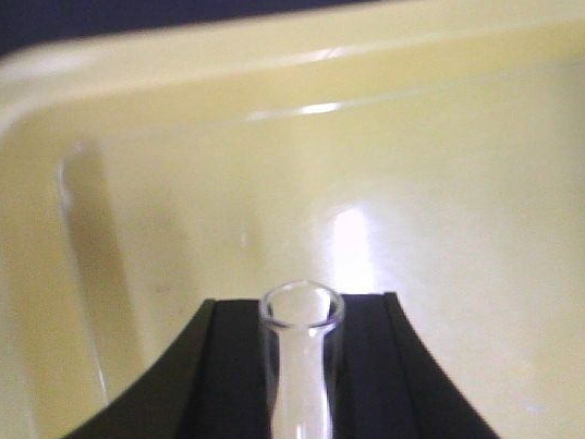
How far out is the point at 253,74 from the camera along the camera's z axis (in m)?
0.149

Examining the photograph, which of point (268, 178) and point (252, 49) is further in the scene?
point (268, 178)

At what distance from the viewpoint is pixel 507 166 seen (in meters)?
0.198

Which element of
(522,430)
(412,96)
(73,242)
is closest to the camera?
(73,242)

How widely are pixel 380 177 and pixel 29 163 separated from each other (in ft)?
0.361

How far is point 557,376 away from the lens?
210mm

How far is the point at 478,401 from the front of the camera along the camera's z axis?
204mm

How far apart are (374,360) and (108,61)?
103 mm

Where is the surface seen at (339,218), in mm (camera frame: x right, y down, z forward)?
(16, 0, 186)

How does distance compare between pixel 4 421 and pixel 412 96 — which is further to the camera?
pixel 412 96

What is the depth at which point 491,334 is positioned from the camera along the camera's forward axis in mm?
203

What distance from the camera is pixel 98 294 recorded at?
0.170m

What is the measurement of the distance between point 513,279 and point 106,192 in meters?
0.149

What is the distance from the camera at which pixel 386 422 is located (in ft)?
0.249

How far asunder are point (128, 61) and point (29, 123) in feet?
0.098

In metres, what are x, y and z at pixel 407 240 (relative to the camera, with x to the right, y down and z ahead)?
(0.041, 0.007, 0.192)

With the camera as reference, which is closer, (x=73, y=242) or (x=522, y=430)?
(x=73, y=242)

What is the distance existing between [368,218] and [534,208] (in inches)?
2.59

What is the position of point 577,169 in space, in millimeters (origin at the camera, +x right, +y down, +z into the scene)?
(109, -19, 205)

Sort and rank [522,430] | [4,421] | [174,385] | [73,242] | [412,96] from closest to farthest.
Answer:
[174,385] < [4,421] < [73,242] < [412,96] < [522,430]

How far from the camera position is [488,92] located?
0.191 m

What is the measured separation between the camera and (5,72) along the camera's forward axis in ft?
0.458
